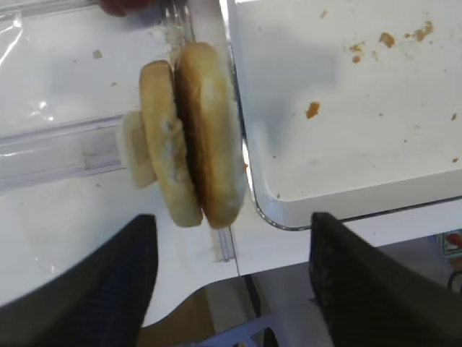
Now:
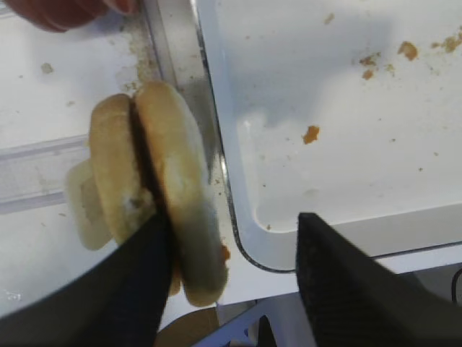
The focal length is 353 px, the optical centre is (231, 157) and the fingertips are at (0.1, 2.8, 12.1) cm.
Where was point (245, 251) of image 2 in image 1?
[260, 208]
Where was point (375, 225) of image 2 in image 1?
[371, 192]
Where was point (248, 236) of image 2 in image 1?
[262, 201]
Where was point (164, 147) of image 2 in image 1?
[202, 72]
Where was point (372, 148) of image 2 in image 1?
[363, 122]
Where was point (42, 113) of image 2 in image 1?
[89, 92]
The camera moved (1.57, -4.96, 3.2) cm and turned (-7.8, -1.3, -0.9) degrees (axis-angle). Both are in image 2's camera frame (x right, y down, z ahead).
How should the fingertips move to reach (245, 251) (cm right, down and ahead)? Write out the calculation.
Same point in image 1: (260, 208)
Lens distortion: small
Without the rotation = (260, 208) rotated by (7.8, 1.3, 0.9) degrees = (267, 160)
Disparity in y = 160 - 251 = -91 px
Pixels from centre = 160 - 157 = 3 px
Depth = (focal length * move down - pixels from centre * move ahead) / disparity = (353 * (-4.96) - 3 * 3.2) / (-91) = (-1750.88 - 9.6) / (-91) = -1760.48 / (-91) = 19.3 cm
Right of the camera = (x - centre x) * depth / focal length = (245 - 231) * 19.3 / 353 = 0.8 cm
Down from the camera = (y - centre y) * depth / focal length = (251 - 157) * 19.3 / 353 = 5.1 cm
Offset = (right, down, depth) - fingertips = (0.8, 5.1, 19.3) - (0.1, 2.8, 12.1) = (0.7, 2.3, 7.2) cm
Between the fingers? no
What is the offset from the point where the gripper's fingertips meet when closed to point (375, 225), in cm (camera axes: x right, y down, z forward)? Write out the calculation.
Same point in image 1: (371, 192)
Lens distortion: small
Without the rotation = (371, 192) rotated by (7.8, 1.3, 0.9) degrees = (379, 146)
Disparity in y = 146 - 225 = -79 px
Pixels from centre = 146 - 157 = -11 px
Depth = (focal length * move down - pixels from centre * move ahead) / disparity = (353 * (-4.96) - (-11) * 3.2) / (-79) = (-1750.88 - (-35.2)) / (-79) = -1715.68 / (-79) = 21.7 cm
Right of the camera = (x - centre x) * depth / focal length = (375 - 231) * 21.7 / 353 = 8.9 cm
Down from the camera = (y - centre y) * depth / focal length = (225 - 157) * 21.7 / 353 = 4.2 cm
Offset = (right, down, depth) - fingertips = (8.9, 4.2, 21.7) - (0.1, 2.8, 12.1) = (8.8, 1.4, 9.6) cm
Between the fingers? no
